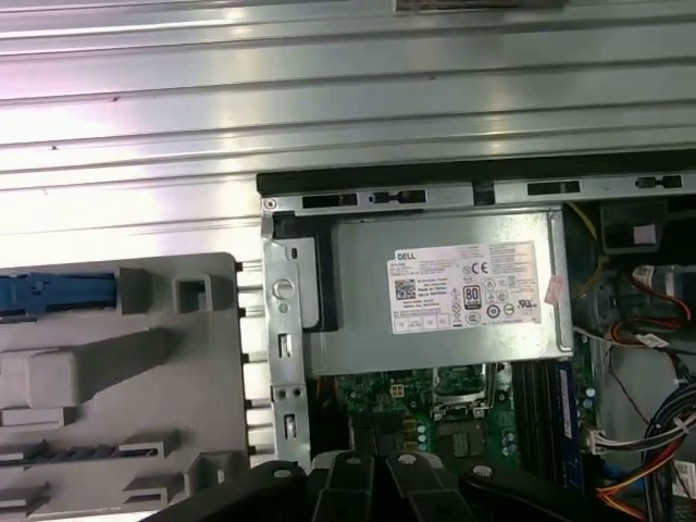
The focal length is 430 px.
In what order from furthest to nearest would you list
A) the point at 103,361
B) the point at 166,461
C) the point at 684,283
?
1. the point at 166,461
2. the point at 684,283
3. the point at 103,361

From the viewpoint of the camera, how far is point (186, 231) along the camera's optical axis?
37.7cm

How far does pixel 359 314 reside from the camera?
21.9 centimetres

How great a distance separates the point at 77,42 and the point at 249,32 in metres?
0.154

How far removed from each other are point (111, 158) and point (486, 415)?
1.287 feet

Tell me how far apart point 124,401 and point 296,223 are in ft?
0.847

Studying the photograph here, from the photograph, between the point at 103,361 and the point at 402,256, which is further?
the point at 103,361

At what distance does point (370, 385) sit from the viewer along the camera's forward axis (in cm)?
35.6

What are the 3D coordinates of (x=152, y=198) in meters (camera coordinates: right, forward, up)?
(-0.169, 0.378, 0.059)

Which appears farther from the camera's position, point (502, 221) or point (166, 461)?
point (166, 461)

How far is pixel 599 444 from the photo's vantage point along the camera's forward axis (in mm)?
335

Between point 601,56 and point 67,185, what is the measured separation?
496 millimetres

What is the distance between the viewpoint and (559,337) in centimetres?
22.1

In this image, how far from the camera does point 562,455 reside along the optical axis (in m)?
0.347

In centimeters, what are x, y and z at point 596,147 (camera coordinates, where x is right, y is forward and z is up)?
(22.9, 38.9, 10.8)

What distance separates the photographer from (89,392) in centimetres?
23.9

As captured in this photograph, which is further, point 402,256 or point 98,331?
point 98,331

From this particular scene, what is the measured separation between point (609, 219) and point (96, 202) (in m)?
0.390

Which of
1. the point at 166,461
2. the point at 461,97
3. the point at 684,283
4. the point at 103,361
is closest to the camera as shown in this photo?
the point at 103,361

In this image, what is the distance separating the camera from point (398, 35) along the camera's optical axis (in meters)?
0.389

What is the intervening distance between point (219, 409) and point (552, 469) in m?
0.281

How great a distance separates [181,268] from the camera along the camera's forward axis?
1.210ft

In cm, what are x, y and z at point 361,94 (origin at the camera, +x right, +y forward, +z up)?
(1.5, 38.6, 15.4)
